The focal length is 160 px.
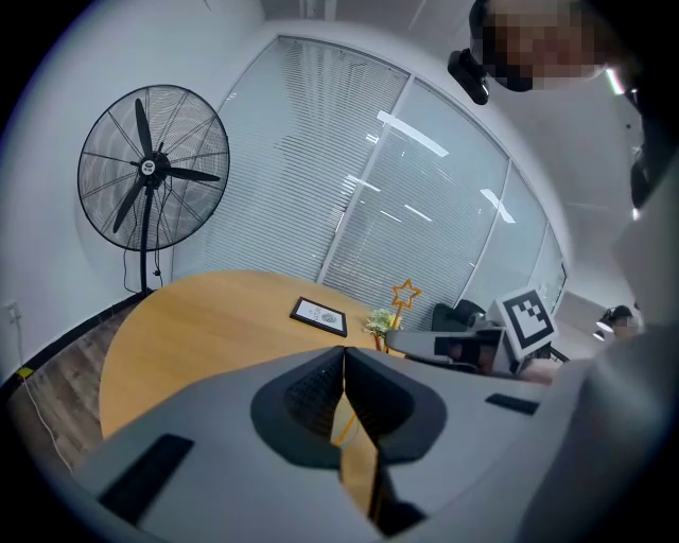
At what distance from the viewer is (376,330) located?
0.613 meters

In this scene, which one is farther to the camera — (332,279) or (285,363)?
(332,279)

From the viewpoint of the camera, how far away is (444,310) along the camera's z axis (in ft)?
3.488

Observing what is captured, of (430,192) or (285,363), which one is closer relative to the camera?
(285,363)

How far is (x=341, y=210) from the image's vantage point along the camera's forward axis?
0.901 meters

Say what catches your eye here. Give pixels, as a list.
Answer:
- star [404, 295]

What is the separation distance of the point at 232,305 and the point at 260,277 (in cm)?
27.0

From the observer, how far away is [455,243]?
3.330 ft

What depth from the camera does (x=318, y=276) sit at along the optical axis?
982mm

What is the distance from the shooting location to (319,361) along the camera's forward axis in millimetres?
87

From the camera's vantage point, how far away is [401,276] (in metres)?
1.041

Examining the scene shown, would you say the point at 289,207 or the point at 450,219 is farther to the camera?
the point at 450,219

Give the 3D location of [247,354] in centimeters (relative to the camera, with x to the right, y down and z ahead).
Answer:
(-20.4, 18.5, 29.8)

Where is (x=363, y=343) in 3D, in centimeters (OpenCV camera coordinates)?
(7.9, 25.8, 53.4)

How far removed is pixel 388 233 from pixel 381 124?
706mm

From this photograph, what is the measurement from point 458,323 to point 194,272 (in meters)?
1.950

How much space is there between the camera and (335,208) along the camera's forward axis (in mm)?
896

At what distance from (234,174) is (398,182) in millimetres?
997
